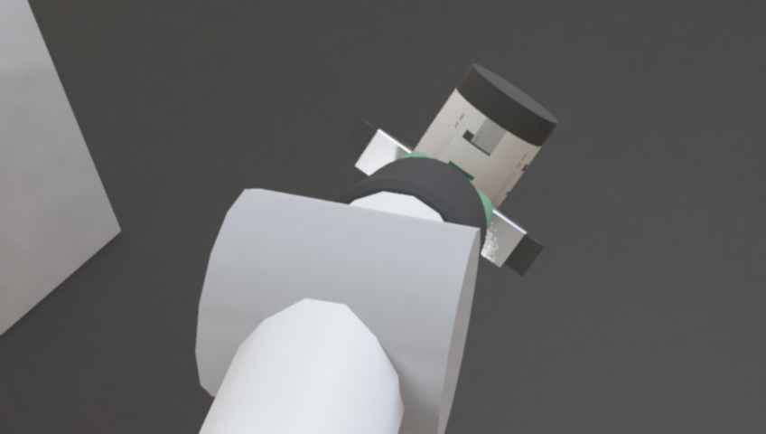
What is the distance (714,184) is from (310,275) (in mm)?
1509

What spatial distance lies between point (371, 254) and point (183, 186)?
4.790ft

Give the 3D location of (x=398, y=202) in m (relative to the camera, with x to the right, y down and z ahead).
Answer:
(0.006, -0.005, 0.361)

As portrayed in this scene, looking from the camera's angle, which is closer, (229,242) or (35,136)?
(229,242)

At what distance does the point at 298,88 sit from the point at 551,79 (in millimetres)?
454

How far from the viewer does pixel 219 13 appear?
6.410ft

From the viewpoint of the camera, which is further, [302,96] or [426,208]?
[302,96]

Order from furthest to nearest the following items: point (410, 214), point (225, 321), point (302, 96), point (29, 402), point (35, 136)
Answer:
point (302, 96)
point (29, 402)
point (35, 136)
point (410, 214)
point (225, 321)

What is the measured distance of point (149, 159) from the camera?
5.726 ft

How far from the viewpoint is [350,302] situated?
28.2 centimetres

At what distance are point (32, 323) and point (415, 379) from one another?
139.8 cm

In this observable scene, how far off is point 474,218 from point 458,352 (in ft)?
0.323

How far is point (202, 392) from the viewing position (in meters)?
1.484

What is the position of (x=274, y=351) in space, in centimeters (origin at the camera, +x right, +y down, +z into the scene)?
(-2.9, 3.6, 27.0)

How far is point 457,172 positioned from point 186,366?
115.3 centimetres

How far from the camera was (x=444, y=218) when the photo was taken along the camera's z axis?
0.374 m

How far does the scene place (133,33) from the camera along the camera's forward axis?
6.326ft

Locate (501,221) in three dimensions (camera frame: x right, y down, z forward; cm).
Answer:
(5.8, 0.2, 49.6)

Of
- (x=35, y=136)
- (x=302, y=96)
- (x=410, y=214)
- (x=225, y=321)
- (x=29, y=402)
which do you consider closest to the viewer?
(x=225, y=321)

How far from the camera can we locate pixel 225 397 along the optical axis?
10.50 inches

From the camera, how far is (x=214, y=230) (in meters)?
1.654

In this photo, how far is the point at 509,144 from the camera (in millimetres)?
515

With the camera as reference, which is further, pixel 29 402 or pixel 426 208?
pixel 29 402
